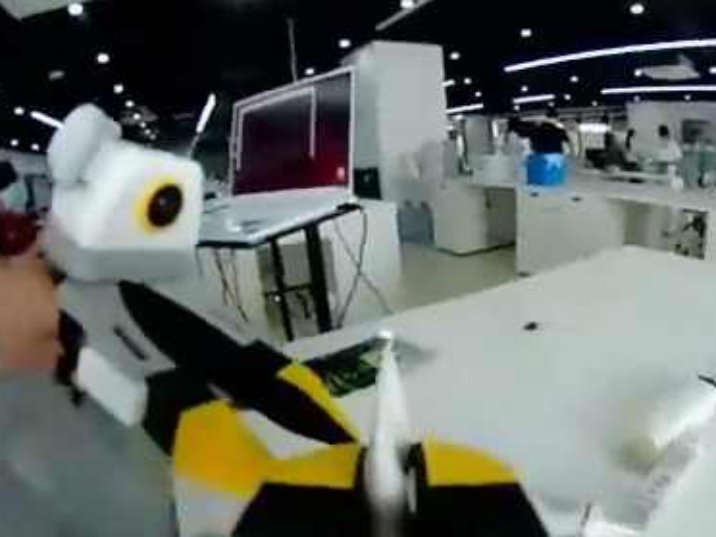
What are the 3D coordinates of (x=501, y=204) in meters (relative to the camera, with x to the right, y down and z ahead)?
(1.452, -0.648, 3.890)

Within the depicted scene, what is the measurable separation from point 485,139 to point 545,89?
1.42 m

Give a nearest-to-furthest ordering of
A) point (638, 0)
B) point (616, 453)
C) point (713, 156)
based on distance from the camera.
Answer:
point (616, 453)
point (638, 0)
point (713, 156)

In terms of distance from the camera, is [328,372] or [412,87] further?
[412,87]

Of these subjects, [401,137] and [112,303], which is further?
[401,137]

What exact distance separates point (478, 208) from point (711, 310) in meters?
3.46

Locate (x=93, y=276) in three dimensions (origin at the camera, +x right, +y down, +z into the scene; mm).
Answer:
(-117, 4, 150)

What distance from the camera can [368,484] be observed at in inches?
3.49

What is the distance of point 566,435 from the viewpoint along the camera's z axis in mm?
319

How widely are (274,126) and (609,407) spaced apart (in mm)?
760

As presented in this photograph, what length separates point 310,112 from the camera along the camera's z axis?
728mm

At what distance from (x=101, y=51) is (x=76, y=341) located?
15.458 ft

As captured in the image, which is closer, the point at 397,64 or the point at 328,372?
the point at 328,372

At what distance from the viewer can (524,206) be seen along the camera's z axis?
9.637 feet

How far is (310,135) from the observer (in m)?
0.73

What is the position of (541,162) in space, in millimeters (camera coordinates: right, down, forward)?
(1431, -834, 2856)

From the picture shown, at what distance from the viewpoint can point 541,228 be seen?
285.4 centimetres

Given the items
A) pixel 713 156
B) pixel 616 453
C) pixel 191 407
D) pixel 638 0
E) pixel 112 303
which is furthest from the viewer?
pixel 713 156

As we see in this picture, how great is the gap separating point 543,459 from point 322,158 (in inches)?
23.77

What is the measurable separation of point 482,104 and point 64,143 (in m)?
5.82

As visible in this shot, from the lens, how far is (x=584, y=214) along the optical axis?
2.52 metres

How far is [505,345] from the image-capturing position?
1.697 ft

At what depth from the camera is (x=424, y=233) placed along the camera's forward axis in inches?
177.67
